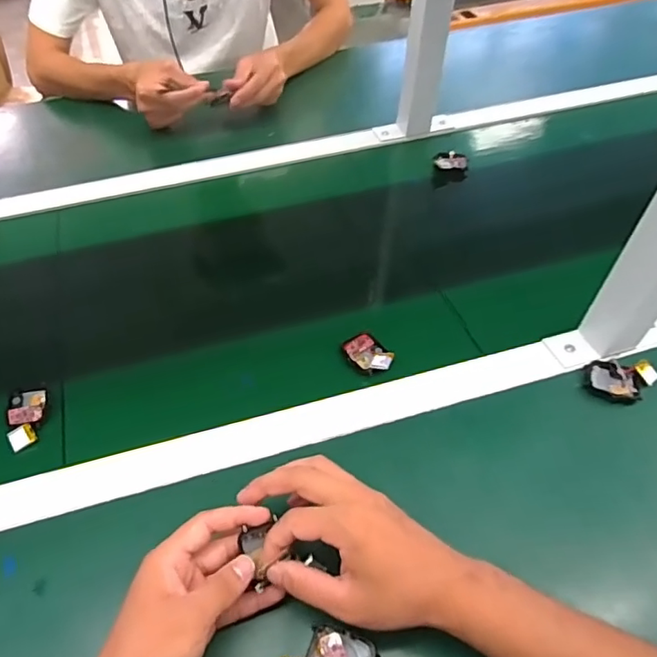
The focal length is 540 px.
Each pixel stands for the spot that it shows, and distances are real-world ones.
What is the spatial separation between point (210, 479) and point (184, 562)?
0.362 ft

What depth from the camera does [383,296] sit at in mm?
1032

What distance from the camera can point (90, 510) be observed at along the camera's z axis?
0.420 metres

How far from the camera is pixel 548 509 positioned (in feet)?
1.475

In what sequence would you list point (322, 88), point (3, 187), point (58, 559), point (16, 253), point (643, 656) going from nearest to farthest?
point (643, 656) < point (58, 559) < point (16, 253) < point (3, 187) < point (322, 88)

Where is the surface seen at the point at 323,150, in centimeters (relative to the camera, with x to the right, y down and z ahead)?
(-1.4, -26.7, 81.8)

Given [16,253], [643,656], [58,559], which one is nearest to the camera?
[643,656]

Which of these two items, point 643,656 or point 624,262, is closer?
point 643,656

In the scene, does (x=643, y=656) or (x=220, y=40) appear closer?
(x=643, y=656)

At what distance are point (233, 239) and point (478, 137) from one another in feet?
1.688

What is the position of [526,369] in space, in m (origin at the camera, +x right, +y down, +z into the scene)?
(0.188, 0.040, 0.548)

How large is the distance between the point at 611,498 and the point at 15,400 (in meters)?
0.525

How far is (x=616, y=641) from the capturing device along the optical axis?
1.090ft

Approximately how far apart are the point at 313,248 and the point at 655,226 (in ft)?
2.335

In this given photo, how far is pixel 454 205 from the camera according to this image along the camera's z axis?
765 mm

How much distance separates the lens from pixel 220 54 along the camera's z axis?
3.179 feet

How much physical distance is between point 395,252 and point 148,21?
1.877 feet

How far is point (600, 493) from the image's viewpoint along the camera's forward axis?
0.459 metres

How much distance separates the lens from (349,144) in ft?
2.666

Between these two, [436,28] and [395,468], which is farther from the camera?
[436,28]

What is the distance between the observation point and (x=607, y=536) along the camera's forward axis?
0.439 meters

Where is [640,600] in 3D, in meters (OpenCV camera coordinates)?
(0.217, 0.193, 0.406)

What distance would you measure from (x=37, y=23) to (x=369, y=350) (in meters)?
0.774
